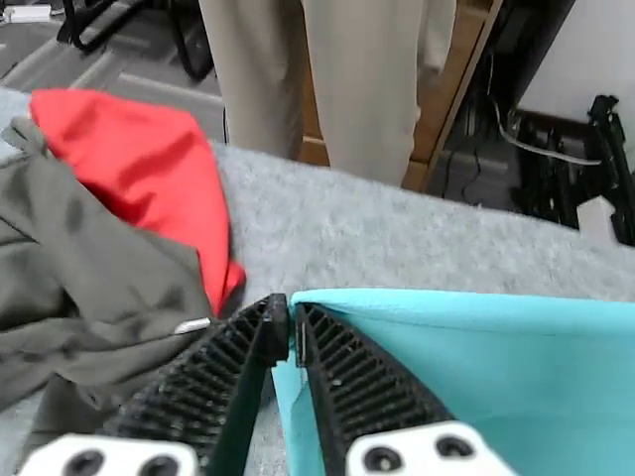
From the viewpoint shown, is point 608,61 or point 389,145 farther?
point 608,61

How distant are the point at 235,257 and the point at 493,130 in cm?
125.4

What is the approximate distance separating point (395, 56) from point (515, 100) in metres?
0.950

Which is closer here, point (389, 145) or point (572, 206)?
point (389, 145)

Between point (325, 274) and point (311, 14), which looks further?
point (311, 14)

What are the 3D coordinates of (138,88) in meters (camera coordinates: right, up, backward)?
(-0.599, 0.521, -1.628)

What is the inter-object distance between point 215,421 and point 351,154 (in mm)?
611

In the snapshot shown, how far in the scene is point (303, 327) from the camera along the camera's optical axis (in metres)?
0.123

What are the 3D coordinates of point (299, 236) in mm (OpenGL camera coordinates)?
(-5, -2, -337)

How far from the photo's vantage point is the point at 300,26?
1.956 feet

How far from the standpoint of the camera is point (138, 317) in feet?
0.777

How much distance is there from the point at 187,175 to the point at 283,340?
250 millimetres

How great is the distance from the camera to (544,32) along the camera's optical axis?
118.6cm

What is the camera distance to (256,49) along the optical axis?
58.8 centimetres

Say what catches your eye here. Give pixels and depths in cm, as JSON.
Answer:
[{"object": "crumpled shirt", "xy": [89, 268], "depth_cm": 25.2}]

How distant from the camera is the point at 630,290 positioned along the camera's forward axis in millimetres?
321

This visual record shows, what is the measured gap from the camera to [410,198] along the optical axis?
0.365 meters

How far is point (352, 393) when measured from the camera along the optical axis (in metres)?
0.092
